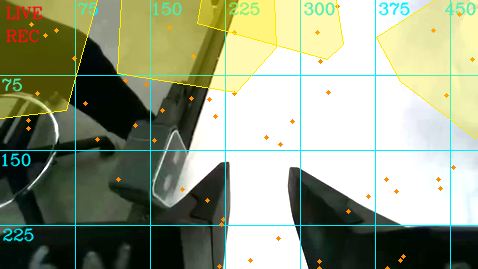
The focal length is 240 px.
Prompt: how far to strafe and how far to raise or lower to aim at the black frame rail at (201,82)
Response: left by 49 mm, up by 24 mm

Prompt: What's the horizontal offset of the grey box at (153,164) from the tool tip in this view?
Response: left by 60 mm

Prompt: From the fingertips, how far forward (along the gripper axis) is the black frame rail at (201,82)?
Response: 130 mm

